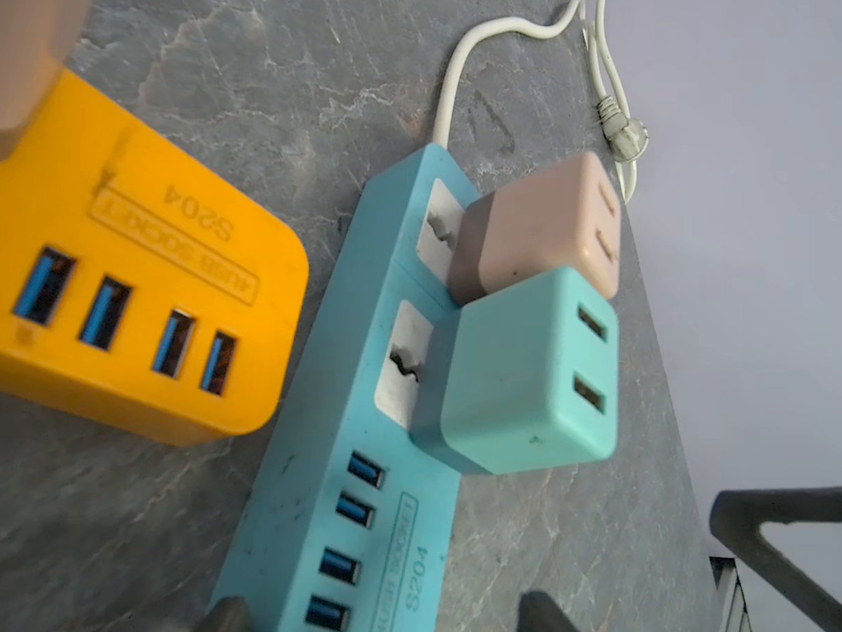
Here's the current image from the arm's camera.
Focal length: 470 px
If the power strip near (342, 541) is going to bump into the teal plug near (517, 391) by moving sideways, it has to move which way in the picture, right or left?
Answer: right
Quick one: tapping the power strip to move it nearer the teal plug. right or left side, as seen in the image?
Answer: left
